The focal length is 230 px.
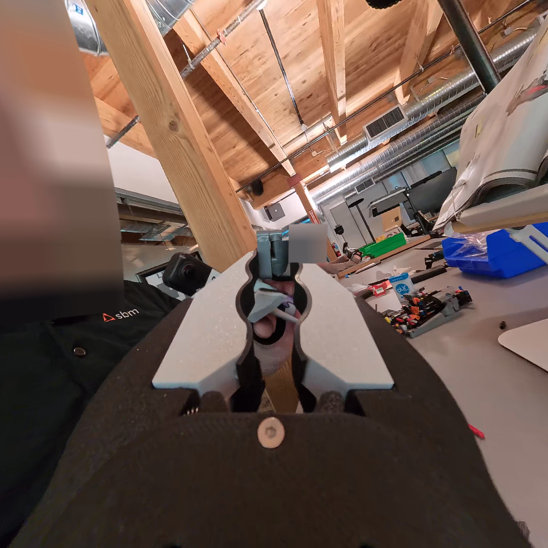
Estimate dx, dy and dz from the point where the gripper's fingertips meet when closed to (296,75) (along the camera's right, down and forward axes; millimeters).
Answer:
(311, -2748, 3043)

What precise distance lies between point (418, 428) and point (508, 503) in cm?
20.1

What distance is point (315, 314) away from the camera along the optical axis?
86 millimetres

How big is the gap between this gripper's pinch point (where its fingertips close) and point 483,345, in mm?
355

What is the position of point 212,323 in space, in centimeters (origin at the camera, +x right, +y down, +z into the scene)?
(-2.2, 1.8, 8.1)

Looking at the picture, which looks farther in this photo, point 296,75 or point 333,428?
point 296,75

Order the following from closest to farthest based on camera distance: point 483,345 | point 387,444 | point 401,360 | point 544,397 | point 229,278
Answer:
point 387,444
point 401,360
point 229,278
point 544,397
point 483,345

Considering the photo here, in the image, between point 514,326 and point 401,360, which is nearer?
point 401,360

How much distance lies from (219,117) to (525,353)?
4.00 meters

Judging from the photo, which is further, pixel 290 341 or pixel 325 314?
pixel 290 341

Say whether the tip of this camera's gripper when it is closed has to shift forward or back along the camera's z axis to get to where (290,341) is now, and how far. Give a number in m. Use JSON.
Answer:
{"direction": "forward", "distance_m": 0.174}

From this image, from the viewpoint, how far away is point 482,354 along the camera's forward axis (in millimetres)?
303

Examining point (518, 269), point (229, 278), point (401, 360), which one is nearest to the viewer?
point (401, 360)

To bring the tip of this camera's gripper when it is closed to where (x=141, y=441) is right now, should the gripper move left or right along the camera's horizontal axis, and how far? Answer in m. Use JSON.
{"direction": "left", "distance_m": 0.028}

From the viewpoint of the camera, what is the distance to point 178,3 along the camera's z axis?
51.04 inches

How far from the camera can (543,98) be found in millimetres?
196

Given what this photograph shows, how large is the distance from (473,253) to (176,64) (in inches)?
121.66

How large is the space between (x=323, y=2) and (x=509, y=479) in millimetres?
3519

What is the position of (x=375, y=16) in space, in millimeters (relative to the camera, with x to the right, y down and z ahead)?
(1272, -3230, 2890)

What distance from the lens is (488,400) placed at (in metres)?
0.24

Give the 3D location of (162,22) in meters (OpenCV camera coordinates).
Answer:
(-0.652, -1.468, 1.342)

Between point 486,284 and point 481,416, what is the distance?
0.40m

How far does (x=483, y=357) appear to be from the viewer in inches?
11.69

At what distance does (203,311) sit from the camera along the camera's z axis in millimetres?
86

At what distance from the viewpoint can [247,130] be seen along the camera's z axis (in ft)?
12.53

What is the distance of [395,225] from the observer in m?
2.26

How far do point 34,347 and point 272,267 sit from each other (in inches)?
10.88
